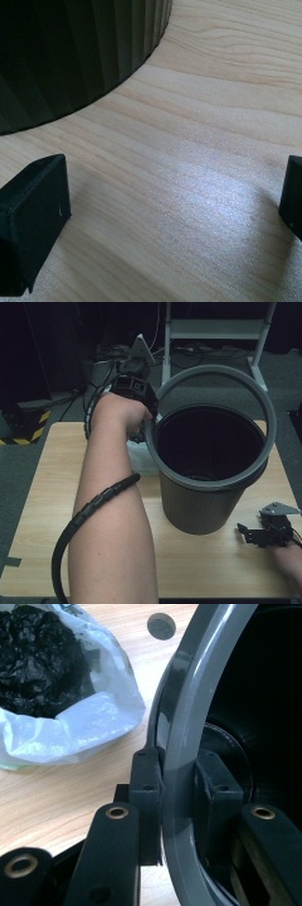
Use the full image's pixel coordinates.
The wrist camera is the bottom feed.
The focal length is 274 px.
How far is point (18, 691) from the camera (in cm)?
33.3
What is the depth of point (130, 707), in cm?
28.9
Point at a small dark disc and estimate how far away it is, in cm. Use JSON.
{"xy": [161, 626], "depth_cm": 46.1}
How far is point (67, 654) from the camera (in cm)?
35.0
